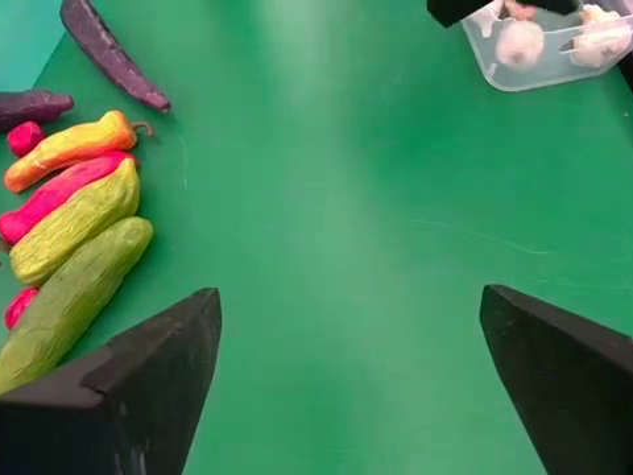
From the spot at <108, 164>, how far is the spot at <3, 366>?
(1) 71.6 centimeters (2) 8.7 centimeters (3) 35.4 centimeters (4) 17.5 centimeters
4

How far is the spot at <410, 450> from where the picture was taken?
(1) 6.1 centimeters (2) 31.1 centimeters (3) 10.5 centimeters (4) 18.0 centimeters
2

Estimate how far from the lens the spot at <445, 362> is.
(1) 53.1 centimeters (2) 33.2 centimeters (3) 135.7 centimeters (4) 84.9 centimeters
2

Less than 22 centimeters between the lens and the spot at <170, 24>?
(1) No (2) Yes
1

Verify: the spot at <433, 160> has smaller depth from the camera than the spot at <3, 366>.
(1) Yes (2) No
2

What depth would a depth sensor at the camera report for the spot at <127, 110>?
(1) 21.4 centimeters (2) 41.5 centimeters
2

